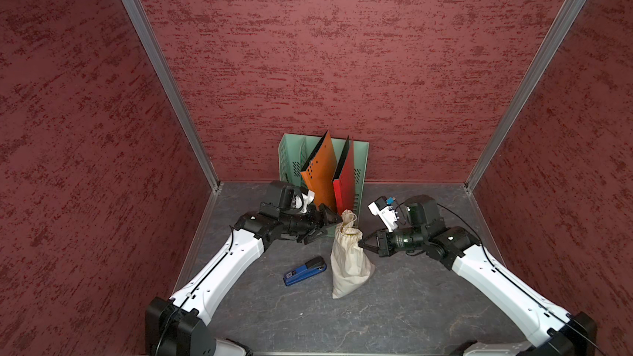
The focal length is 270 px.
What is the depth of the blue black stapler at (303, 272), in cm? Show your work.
Edge pixels: (283, 282), (323, 261)
Physical span: about 15.4 cm
Span in the image = sqrt((323 - 283)^2 + (282 - 261)^2) = 45 px
Depth = focal length * physical span / span in the image = 270 * 15.4 / 45 = 92.4 cm
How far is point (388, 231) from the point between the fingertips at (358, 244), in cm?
10.5
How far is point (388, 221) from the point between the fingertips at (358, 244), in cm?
11.0
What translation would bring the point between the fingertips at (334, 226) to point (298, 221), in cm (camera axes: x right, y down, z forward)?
-9.0, -1.8, -9.9
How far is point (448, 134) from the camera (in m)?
1.07
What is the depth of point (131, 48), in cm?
74.9
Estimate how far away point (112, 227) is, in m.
0.69
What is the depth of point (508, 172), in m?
1.02
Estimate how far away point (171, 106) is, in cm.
94.0
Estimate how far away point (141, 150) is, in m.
0.80
